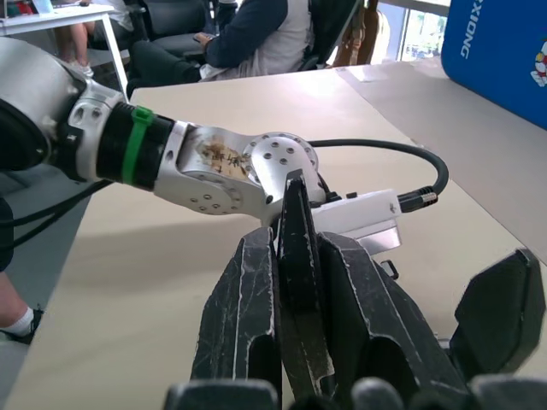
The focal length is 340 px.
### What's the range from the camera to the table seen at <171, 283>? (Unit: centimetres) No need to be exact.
about 27 centimetres

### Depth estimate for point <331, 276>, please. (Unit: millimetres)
about 78 millimetres

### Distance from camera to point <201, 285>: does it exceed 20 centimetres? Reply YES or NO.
YES

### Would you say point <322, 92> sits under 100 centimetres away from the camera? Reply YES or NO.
YES

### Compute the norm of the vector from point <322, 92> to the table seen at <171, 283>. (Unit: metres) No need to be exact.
about 0.44 metres

